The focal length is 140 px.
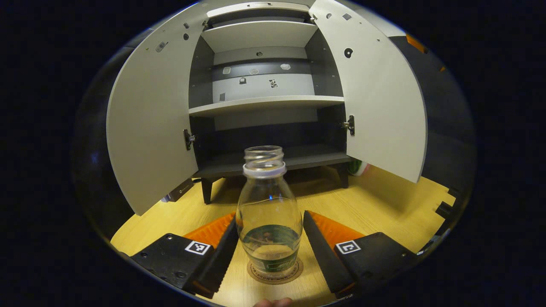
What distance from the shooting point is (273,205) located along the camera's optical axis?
0.335 ft

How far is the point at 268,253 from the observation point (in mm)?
100

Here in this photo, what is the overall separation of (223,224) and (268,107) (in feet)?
1.376

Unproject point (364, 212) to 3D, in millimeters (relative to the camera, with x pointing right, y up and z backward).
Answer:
(237, -167, -262)

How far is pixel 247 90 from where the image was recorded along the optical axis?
1.843 ft

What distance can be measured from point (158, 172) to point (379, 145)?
0.445 m

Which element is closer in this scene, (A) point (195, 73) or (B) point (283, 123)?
(A) point (195, 73)

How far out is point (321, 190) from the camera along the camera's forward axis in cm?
40.6

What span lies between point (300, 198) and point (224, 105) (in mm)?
364

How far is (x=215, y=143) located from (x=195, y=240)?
512 mm

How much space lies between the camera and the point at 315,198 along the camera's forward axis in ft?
1.229

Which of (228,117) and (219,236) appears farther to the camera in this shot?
(228,117)

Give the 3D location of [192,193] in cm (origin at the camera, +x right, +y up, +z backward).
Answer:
(-31.7, -17.4, -45.9)

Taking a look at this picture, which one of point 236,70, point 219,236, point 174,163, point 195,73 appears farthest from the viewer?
point 236,70

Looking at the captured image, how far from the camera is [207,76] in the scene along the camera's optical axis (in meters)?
0.454

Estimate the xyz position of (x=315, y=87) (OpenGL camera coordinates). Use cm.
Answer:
(20.9, 36.7, -55.3)

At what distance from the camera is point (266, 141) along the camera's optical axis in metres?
0.594

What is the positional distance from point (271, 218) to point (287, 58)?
0.768m

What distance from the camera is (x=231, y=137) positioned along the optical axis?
572 mm

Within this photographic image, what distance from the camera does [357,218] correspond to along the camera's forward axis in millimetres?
250

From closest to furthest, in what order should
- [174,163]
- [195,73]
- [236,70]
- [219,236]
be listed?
[219,236] → [174,163] → [195,73] → [236,70]

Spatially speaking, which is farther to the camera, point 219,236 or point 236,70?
point 236,70

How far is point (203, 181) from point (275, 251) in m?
0.342
